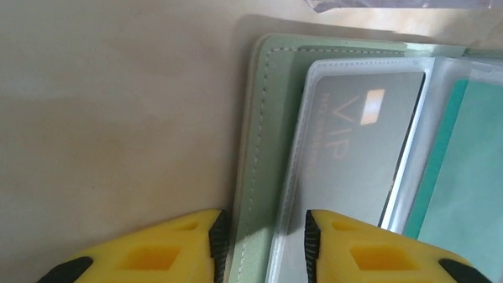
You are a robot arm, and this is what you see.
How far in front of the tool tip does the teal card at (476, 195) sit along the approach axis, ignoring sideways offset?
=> Roughly 2.0cm.
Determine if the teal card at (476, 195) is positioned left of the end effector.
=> Nope
